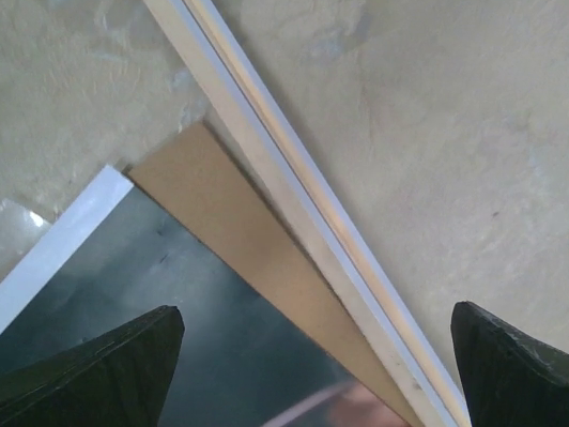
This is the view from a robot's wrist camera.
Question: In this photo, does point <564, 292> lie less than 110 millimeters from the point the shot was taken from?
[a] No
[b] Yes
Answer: a

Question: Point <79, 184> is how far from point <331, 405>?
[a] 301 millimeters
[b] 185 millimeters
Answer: b

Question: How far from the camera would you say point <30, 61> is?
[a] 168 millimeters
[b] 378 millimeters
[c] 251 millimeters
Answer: c

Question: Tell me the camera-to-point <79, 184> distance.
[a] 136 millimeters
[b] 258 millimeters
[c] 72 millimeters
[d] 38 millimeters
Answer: b

